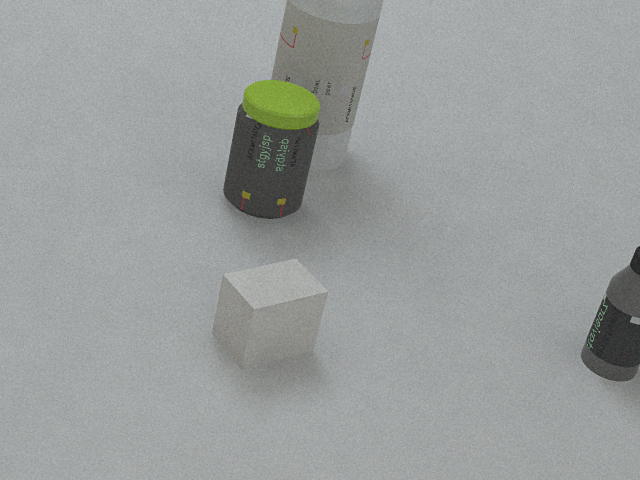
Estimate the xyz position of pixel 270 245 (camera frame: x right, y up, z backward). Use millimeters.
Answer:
(-43, -5, -1001)

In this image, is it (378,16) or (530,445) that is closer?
(530,445)

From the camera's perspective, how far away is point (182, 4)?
4.605 ft

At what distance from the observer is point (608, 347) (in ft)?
3.03

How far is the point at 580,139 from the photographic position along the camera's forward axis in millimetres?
1310

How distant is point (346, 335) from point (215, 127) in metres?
0.33

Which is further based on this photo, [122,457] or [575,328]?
[575,328]

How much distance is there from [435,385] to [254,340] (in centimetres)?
14.7

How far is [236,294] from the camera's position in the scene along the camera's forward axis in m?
0.84

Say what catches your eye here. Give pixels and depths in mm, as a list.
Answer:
- jar (272, 149): 990 mm

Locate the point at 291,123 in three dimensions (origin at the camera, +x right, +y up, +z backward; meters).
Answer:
(-0.024, 0.099, -0.982)

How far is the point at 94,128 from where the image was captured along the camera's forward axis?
3.638 feet

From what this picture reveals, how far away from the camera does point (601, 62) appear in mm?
1524

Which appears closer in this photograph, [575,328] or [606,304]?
[606,304]

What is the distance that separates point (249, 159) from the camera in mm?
1002

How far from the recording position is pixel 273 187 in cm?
101.1

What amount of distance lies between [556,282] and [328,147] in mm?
252

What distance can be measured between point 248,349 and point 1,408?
179 mm
